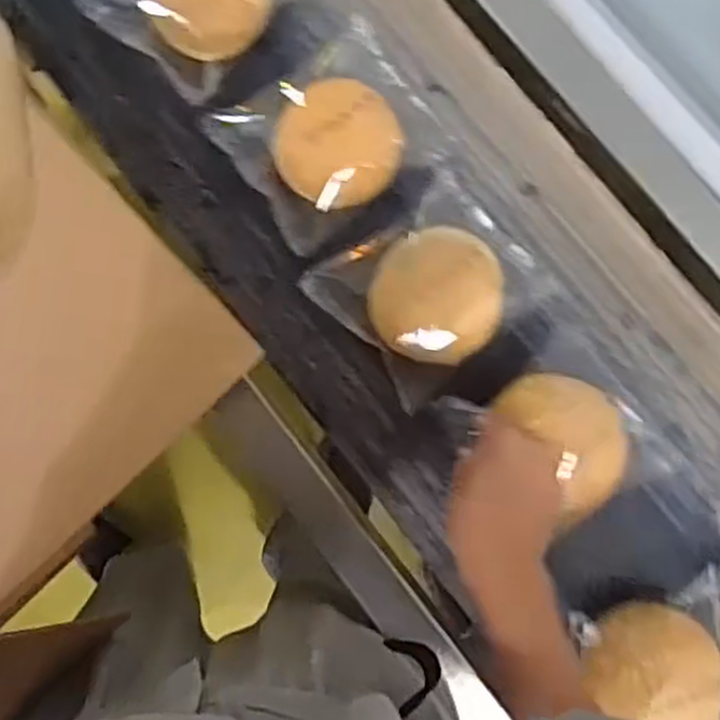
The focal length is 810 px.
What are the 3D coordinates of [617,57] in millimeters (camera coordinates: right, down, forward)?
(255, -311, 844)

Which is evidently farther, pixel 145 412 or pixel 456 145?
pixel 456 145

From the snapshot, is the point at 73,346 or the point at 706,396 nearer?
the point at 73,346

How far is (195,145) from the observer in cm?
64.4

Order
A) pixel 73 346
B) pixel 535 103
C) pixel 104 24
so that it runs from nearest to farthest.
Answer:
1. pixel 73 346
2. pixel 104 24
3. pixel 535 103

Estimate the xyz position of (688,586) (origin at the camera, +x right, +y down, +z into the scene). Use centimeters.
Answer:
(23.6, 16.2, 66.7)

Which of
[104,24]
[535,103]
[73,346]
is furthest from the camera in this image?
[535,103]

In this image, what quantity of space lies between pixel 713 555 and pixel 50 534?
484 millimetres

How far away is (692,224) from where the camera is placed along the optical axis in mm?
667

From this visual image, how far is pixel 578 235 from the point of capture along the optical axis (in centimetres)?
67.3

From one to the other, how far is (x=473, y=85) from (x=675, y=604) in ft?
1.376

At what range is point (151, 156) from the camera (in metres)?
0.658

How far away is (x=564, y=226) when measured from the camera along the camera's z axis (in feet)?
2.214

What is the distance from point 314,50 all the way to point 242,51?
5.8 cm

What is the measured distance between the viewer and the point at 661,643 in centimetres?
62.8

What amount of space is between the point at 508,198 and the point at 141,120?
31.0cm

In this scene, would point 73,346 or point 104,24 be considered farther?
point 104,24

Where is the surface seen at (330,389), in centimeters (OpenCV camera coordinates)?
(-2.7, 2.0, 65.9)

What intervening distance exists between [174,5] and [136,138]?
0.115m

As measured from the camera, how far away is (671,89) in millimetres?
838

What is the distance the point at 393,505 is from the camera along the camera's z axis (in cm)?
66.4

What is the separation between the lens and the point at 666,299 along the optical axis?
67.6 cm

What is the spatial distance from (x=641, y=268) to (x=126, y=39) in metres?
0.444
